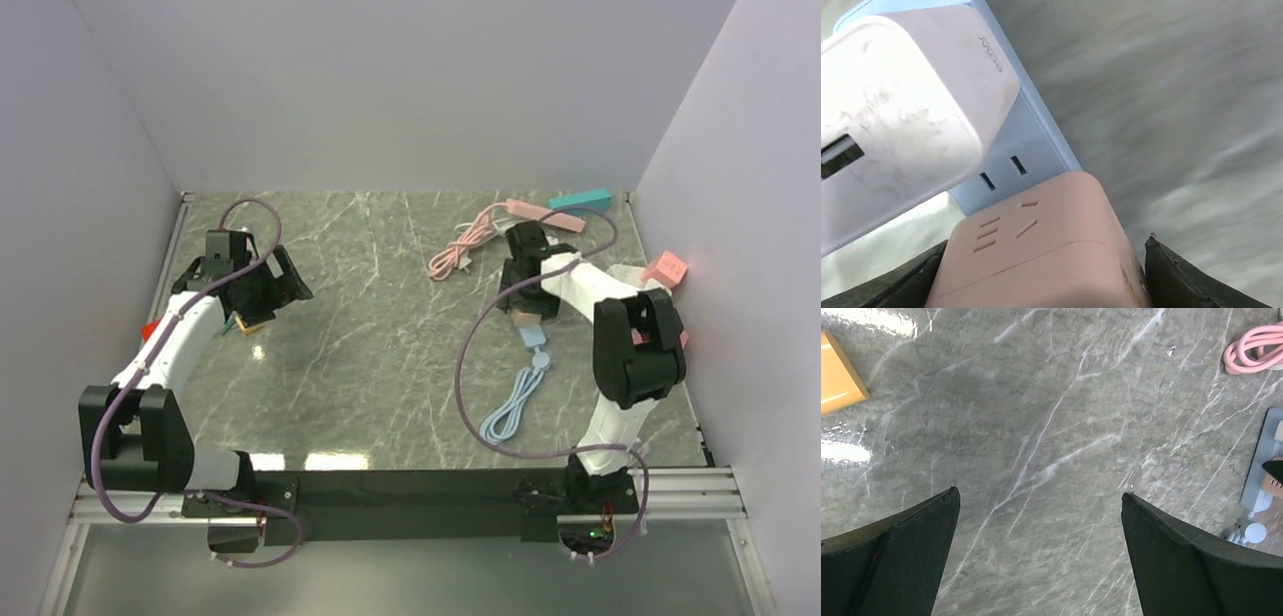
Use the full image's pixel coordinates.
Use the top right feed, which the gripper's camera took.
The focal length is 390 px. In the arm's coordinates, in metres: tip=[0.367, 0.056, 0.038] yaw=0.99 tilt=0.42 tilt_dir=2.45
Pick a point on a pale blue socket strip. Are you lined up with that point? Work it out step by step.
Pale blue socket strip: pixel (1035, 136)
Going straight down, the gripper lands at: (1051, 249)
Error right in the picture ≈ -0.004 m
Error up in the picture ≈ 0.043 m
Picture right, in the arm's axes = (cos(yaw), sin(yaw)) = (cos(0.99), sin(0.99)) = (0.549, 0.836)
Picture up, in the arm's axes = (-sin(yaw), cos(yaw)) = (-0.836, 0.549)
Move = error right × picture right + error up × picture up = -0.004 × (0.549, 0.836) + 0.043 × (-0.836, 0.549) = (-0.038, 0.020) m
New position = tip + move = (0.367, 0.056) + (-0.038, 0.020) = (0.329, 0.076) m
Length of the move = √((-0.038)² + 0.020²) = 0.043 m
Lined up (within 0.02 m)? 0.043 ≥ 0.02, so no
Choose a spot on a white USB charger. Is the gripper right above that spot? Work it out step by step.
White USB charger: pixel (882, 127)
Going straight down, the gripper lands at: (1051, 249)
Error right in the picture ≈ -0.031 m
Error up in the picture ≈ 0.063 m
Picture right, in the arm's axes = (cos(yaw), sin(yaw)) = (cos(0.99), sin(0.99)) = (0.549, 0.836)
Picture up, in the arm's axes = (-sin(yaw), cos(yaw)) = (-0.836, 0.549)
Move = error right × picture right + error up × picture up = -0.031 × (0.549, 0.836) + 0.063 × (-0.836, 0.549) = (-0.070, 0.009) m
New position = tip + move = (0.367, 0.056) + (-0.070, 0.009) = (0.297, 0.065) m
Length of the move = √((-0.070)² + 0.009²) = 0.071 m
Lined up (within 0.02 m)? 0.071 ≥ 0.02, so no
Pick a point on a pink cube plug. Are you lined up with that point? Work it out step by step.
Pink cube plug: pixel (1049, 303)
Going straight down, the gripper lands at: (1051, 249)
Error right in the picture ≈ 0.000 m
Error up in the picture ≈ 0.025 m, after correcting for the viewing angle (in raw pixels, the point is below the landing spot)
Picture right, in the arm's axes = (cos(yaw), sin(yaw)) = (cos(0.99), sin(0.99)) = (0.549, 0.836)
Picture up, in the arm's axes = (-sin(yaw), cos(yaw)) = (-0.836, 0.549)
Move = error right × picture right + error up × picture up = 0.000 × (0.549, 0.836) + 0.025 × (-0.836, 0.549) = (-0.021, 0.014) m
New position = tip + move = (0.367, 0.056) + (-0.021, 0.014) = (0.346, 0.070) m
Length of the move = √((-0.021)² + 0.014²) = 0.025 m
Lined up (within 0.02 m)? 0.025 ≥ 0.02, so no
